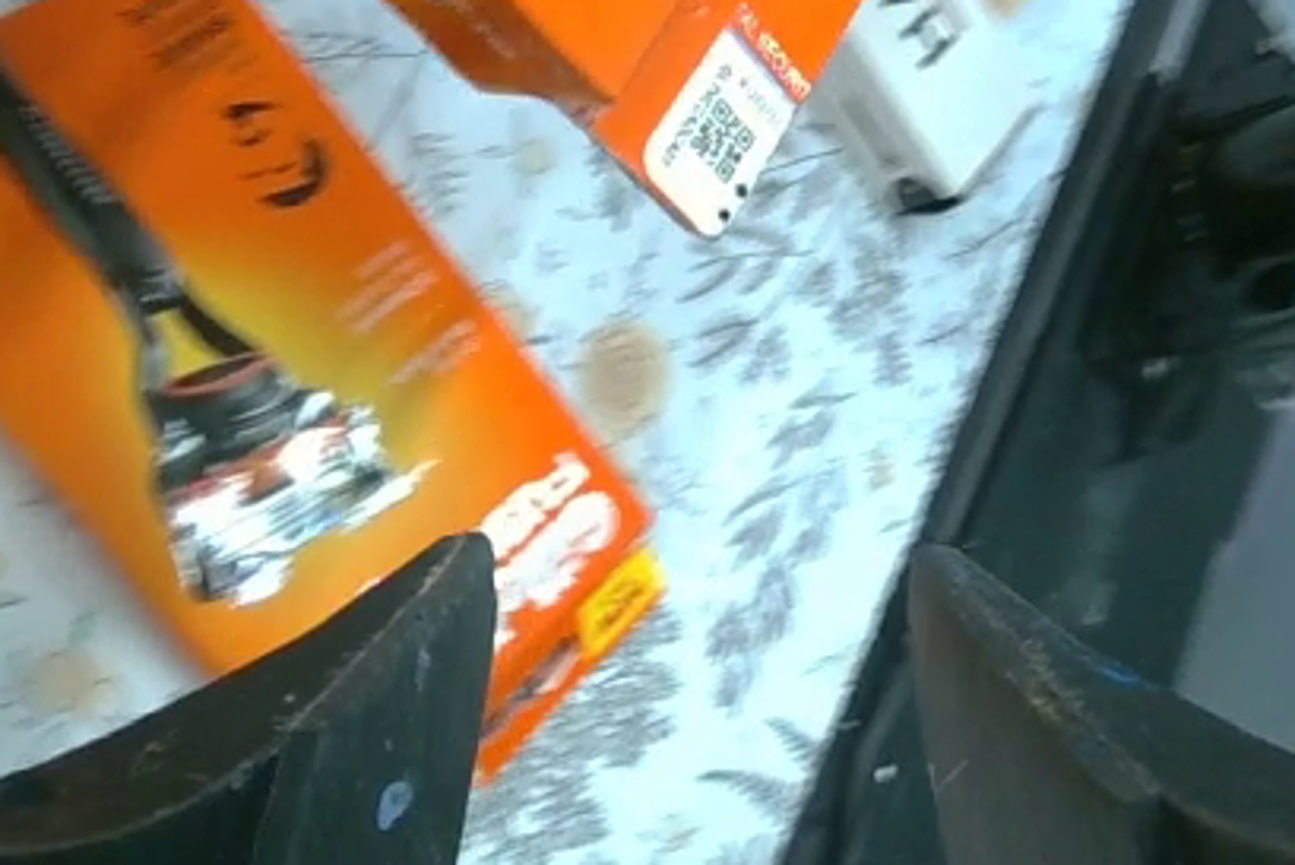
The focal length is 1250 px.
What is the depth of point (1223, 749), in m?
0.084
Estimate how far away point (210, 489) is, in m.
0.261
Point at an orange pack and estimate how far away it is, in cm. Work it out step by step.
Location: (112, 204)
Edge pixels: (72, 505), (425, 226)
Size in pixels = √((425 − 72)² + (505 − 226)²) = 450 px
True size ≈ 9.8 cm
Depth = focal length × true size ÷ size in pixels = 1250 × 9.8 ÷ 450 = 27.2 cm
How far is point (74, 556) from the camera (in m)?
0.266
